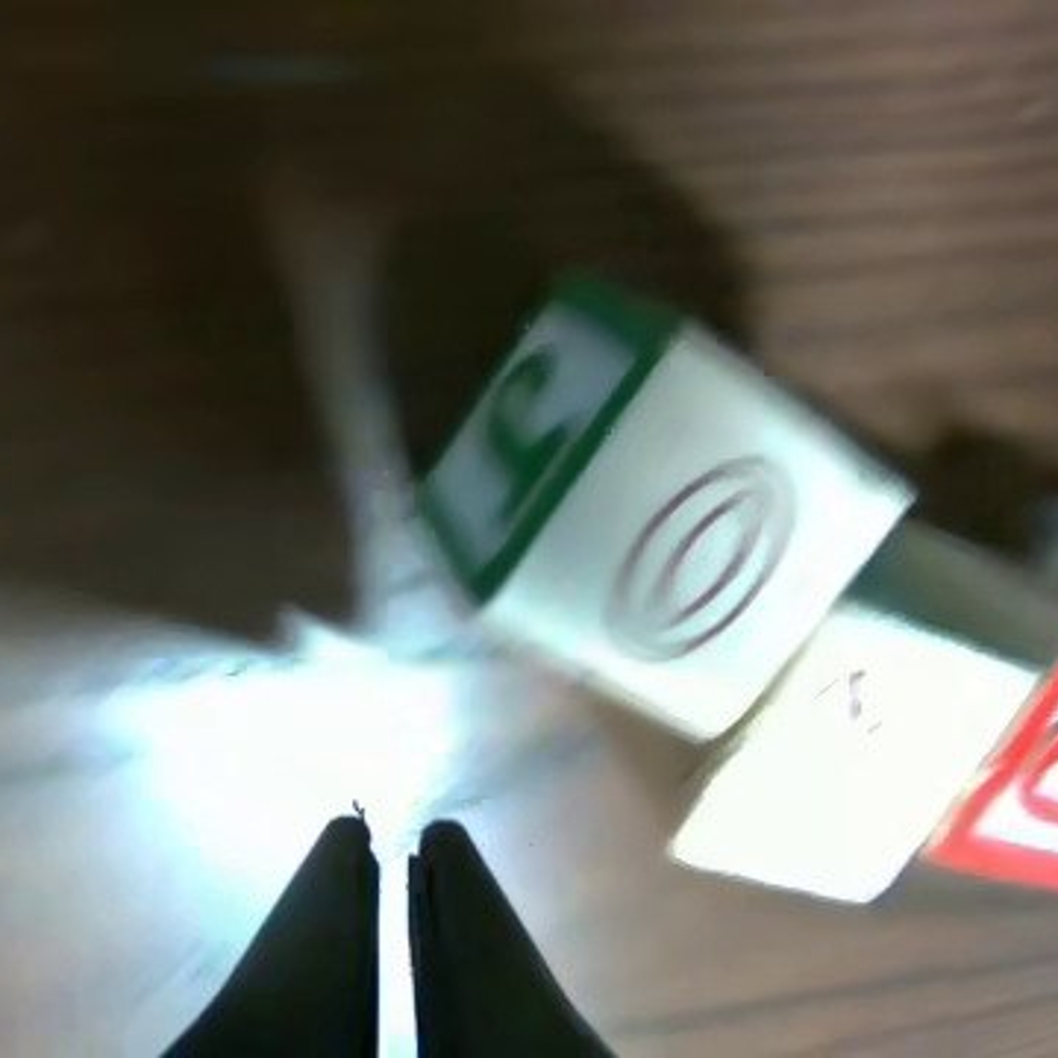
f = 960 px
Q1. narrower than 4 in, the number block at x=659, y=515?
[1] Yes [2] No
A1. [1]

Q2. Work out how far the number block at x=659, y=515 is from the camera's viewpoint.
[1] 1 in [2] 2 in [3] 3 in
A2. [3]

